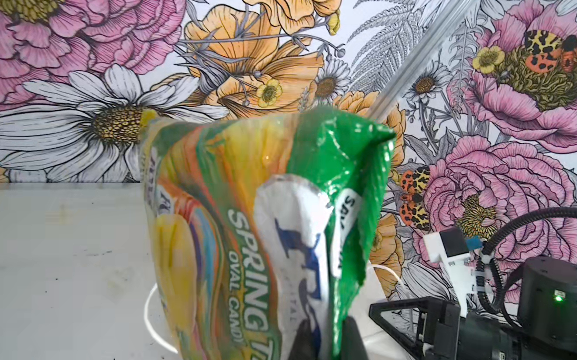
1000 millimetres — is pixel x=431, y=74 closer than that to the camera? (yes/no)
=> yes
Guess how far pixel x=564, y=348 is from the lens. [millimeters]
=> 236 millimetres
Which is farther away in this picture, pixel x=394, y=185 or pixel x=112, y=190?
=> pixel x=394, y=185
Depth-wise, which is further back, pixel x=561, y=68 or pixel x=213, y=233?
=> pixel x=561, y=68
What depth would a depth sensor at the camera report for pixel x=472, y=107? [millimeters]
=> 626 millimetres
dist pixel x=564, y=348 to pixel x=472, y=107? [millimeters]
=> 525 millimetres
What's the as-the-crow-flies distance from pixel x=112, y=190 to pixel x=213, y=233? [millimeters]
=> 568 millimetres
